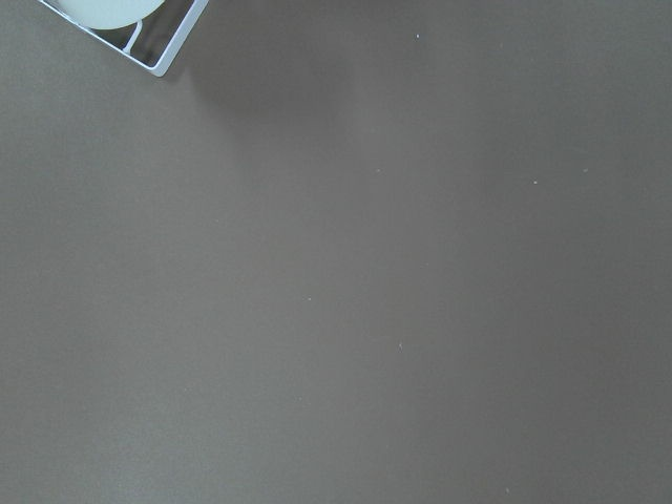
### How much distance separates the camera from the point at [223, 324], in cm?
Approximately 35.5 cm.

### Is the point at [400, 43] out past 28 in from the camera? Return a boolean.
False

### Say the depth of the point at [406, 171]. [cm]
Estimated at 35.0 cm.

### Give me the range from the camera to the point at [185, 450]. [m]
Looks like 0.358 m.

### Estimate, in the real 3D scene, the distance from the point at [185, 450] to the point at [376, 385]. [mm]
About 148 mm, straight-line.

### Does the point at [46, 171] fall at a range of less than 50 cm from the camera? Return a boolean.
True

